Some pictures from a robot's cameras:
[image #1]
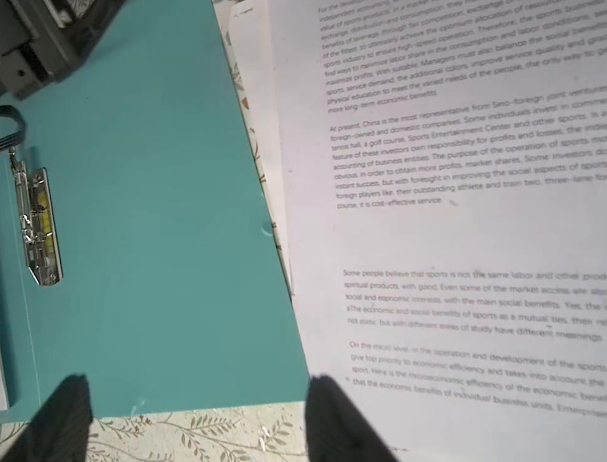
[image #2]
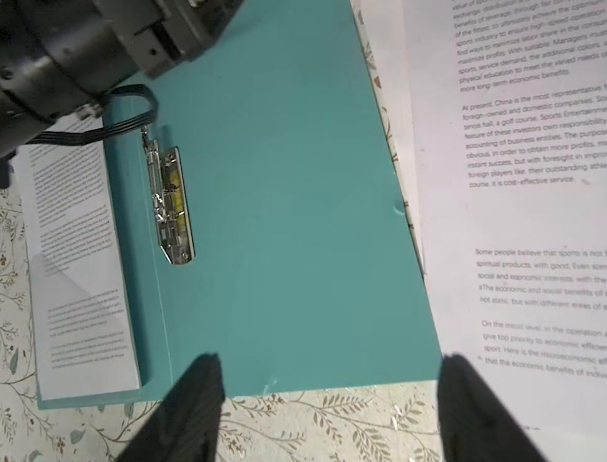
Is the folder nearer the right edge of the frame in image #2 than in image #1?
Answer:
Yes
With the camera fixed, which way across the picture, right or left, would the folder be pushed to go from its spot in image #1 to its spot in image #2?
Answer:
Right
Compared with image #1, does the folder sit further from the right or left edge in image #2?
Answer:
Left
